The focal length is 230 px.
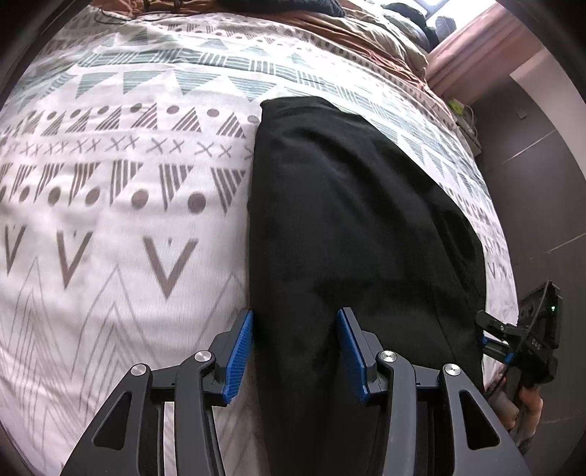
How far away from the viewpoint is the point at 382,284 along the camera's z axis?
150mm

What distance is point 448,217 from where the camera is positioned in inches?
7.95

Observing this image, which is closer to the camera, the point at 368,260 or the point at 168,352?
the point at 168,352

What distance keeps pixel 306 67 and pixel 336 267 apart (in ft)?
1.327

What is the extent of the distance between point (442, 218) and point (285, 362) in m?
0.210

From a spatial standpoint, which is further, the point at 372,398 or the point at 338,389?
the point at 338,389

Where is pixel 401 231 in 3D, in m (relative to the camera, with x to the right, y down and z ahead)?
(0.089, -0.019, 0.171)

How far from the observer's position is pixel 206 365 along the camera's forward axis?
0.071 meters

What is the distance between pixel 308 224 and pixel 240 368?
9.2 centimetres

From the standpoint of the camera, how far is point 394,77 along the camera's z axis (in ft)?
1.613

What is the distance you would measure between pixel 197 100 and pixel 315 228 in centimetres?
20.7

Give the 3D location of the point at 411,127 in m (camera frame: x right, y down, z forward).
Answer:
(0.270, -0.292, 0.405)

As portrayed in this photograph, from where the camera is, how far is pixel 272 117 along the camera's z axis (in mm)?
183

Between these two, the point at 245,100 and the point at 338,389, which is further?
the point at 245,100

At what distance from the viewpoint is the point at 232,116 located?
0.665 feet

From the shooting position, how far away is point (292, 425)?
3.86 inches

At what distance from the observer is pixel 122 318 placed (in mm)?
107
